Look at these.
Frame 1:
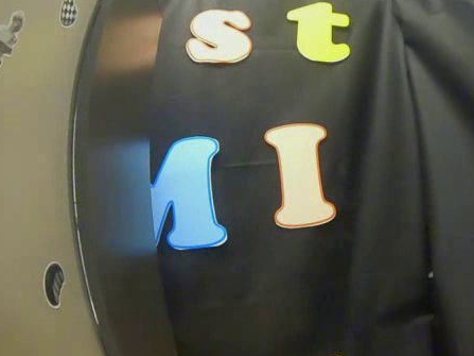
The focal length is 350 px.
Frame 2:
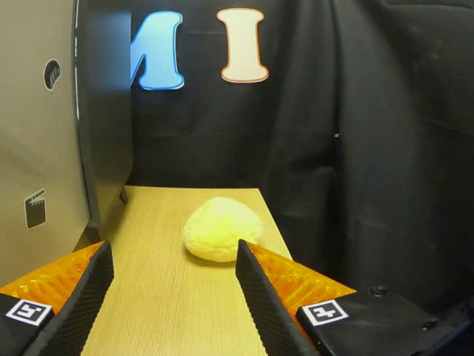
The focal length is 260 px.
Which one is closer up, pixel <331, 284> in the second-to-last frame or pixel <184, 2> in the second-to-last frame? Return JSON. {"value": "pixel <331, 284> in the second-to-last frame"}
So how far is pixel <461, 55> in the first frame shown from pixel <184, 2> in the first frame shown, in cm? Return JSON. {"value_cm": 79.8}
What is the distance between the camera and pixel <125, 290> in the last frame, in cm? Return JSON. {"value_cm": 36.3}
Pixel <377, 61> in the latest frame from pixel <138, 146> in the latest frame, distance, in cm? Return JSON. {"value_cm": 76.6}
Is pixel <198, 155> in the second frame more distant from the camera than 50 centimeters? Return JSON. {"value": true}
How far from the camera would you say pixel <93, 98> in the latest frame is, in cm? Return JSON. {"value_cm": 31.1}
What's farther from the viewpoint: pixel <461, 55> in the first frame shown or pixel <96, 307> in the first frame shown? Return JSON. {"value": "pixel <461, 55> in the first frame shown"}
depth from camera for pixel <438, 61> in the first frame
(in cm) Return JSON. {"value_cm": 74.3}
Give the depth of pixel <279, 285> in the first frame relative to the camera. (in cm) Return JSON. {"value_cm": 71.7}
